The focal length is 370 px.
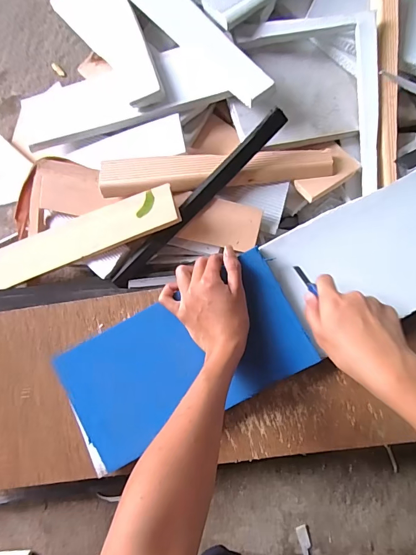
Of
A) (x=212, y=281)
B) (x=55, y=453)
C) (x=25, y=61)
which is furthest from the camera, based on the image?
(x=25, y=61)

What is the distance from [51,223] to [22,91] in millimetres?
229

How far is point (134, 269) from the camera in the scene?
49.4 centimetres

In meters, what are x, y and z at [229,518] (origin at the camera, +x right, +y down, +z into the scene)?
(0.030, 0.338, 0.482)

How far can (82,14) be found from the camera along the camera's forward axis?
22.65 inches

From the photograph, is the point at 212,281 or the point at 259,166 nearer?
the point at 212,281

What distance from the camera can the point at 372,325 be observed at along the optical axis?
30.7 centimetres

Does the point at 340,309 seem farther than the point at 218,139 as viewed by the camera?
No

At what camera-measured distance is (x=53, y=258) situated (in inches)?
20.47

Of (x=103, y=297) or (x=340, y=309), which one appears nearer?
(x=340, y=309)

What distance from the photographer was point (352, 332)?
31.0cm

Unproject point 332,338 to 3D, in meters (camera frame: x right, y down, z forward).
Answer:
(0.111, 0.055, 0.319)

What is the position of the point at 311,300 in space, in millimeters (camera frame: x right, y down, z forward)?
(104, 25, 364)

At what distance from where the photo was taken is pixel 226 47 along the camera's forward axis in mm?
489

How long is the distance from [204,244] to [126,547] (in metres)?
0.343

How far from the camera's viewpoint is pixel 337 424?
1.386 ft

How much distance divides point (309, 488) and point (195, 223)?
391 mm

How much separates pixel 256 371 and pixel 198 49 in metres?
0.409

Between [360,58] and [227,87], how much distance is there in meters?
0.171

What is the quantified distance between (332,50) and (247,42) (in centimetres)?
11.5

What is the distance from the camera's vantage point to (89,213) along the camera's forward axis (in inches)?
19.44

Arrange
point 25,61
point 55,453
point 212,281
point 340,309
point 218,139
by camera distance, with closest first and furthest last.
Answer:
point 340,309
point 212,281
point 55,453
point 218,139
point 25,61

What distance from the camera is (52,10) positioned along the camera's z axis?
61.2 centimetres
